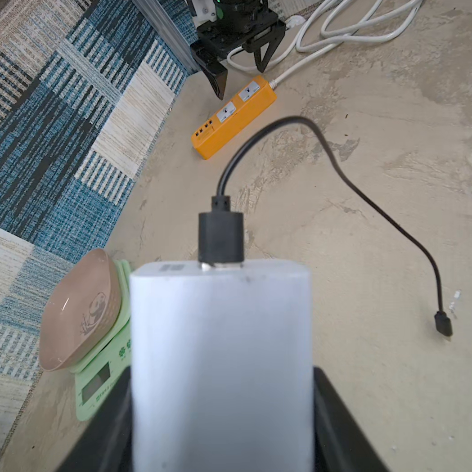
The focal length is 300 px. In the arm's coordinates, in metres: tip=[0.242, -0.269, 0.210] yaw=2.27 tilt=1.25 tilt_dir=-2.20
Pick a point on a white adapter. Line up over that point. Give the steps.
White adapter: pixel (220, 371)
Spot straight below the gripper: (227, 383)
Error right in the image ≈ 0.013 m (measured parallel to the ground, though from here the point appears left of the landing spot)
Error up in the image ≈ -0.003 m
Image right, in the arm's axes = (cos(yaw), sin(yaw)) = (cos(2.27), sin(2.27)) = (-0.644, 0.765)
Image up, in the arm's axes = (-sin(yaw), cos(yaw)) = (-0.765, -0.644)
Move = error right × image right + error up × image up = 0.013 × (-0.644, 0.765) + (-0.003) × (-0.765, -0.644) = (-0.006, 0.012) m
New position = tip + move = (0.242, -0.269) + (-0.006, 0.012) = (0.236, -0.257) m
Length of the move = √((-0.006)² + 0.012²) = 0.013 m
Lined up before moving (within 0.02 m)? 0.013 < 0.02, so yes
